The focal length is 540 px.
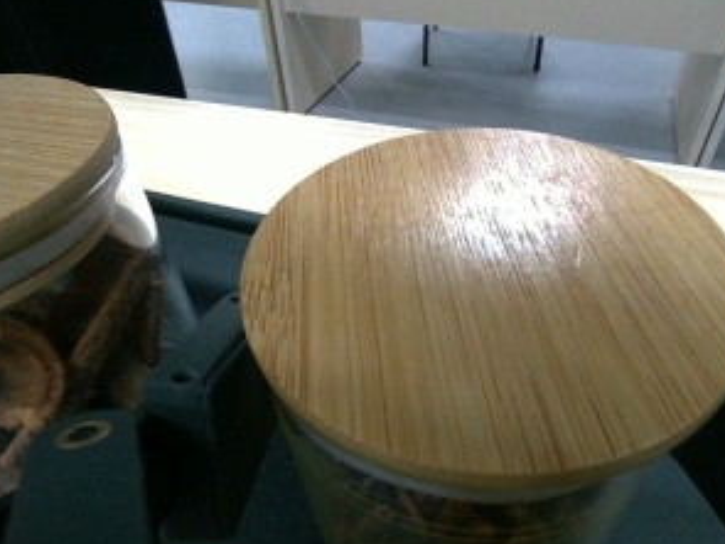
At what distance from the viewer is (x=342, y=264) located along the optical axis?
6.1 cm

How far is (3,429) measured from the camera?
10.8 centimetres

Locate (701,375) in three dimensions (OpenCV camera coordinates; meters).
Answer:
(0.031, 0.010, 0.047)

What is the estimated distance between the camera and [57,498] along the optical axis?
53 mm

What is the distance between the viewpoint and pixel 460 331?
2.08 inches

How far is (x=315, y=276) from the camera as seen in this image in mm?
60

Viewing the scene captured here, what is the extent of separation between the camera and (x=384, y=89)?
1874 millimetres

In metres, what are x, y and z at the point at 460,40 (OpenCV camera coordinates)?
(0.408, -0.955, 2.188)

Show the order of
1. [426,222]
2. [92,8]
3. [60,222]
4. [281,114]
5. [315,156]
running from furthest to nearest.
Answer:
[92,8] → [281,114] → [315,156] → [60,222] → [426,222]

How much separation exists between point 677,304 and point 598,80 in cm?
212.0

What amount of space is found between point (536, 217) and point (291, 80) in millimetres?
1686

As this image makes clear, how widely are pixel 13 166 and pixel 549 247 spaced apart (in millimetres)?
87

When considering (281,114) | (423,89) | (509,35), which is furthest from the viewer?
(509,35)

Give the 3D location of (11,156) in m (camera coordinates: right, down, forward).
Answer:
(-0.059, -0.020, 0.096)

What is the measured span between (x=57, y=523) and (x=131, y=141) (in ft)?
0.990

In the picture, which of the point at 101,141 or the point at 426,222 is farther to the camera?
the point at 101,141

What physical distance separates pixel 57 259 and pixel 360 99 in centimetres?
182.8

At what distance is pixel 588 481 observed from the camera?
0.043 meters

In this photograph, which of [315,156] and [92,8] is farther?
[92,8]

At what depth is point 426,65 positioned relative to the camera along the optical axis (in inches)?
79.43

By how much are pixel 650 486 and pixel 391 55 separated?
2161 millimetres

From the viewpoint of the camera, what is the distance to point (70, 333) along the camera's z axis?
10.5cm

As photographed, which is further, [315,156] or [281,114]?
[281,114]
